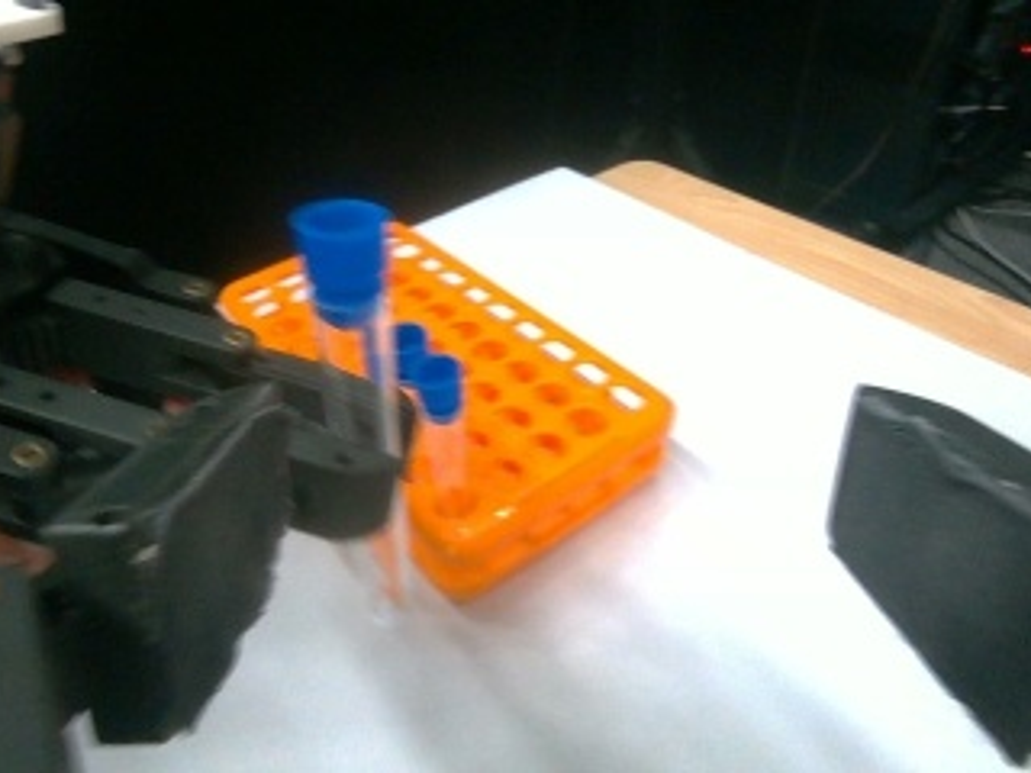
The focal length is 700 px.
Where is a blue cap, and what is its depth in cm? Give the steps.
Position in the image: (336, 223)
Edge pixels: (339, 201), (339, 326)
Span in pixels = 326 - 201 = 125 px
True span ~ 2.3 cm
Depth = focal length * true span / span in pixels = 700 * 2.3 / 125 = 12.9 cm
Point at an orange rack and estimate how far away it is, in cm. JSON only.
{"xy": [568, 420], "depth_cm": 30.2}
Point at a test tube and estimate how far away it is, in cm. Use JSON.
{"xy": [439, 368], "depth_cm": 22.3}
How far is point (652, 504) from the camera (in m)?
0.32
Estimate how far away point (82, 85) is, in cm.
85.1
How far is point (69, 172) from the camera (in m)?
0.88
